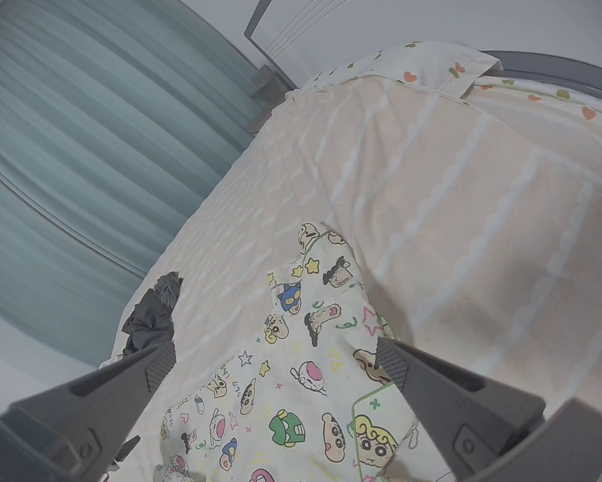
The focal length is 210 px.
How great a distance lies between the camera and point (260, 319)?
1.109 ft

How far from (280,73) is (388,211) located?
3.819 feet

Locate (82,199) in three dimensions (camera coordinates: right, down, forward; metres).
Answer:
(-1.496, -0.291, 1.001)

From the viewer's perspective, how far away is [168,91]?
1013 millimetres

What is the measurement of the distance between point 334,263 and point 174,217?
1.468 metres

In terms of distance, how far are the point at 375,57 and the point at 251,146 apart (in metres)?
0.761

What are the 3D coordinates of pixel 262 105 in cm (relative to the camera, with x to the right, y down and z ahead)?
(-25.5, -96.7, 135.1)

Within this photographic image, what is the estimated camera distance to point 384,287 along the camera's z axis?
23.9 centimetres

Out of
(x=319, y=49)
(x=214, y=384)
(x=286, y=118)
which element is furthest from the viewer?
(x=319, y=49)

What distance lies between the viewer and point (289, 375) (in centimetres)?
24.8

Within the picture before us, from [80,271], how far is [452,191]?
2168mm

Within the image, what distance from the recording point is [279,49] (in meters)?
0.785

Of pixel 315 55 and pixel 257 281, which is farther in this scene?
pixel 315 55

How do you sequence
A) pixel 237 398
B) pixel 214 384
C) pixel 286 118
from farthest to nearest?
pixel 286 118 > pixel 214 384 > pixel 237 398

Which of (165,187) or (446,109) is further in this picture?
(165,187)

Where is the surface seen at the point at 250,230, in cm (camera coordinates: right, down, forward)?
(-12.7, -2.6, 52.7)

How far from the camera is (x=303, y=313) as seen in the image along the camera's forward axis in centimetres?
28.8

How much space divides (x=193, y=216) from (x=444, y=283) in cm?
119.7

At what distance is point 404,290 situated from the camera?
223mm

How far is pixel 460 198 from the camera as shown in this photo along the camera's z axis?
0.220m

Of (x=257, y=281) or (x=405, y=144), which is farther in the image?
(x=257, y=281)

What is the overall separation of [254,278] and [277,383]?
0.679ft

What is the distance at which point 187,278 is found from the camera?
67.6 cm
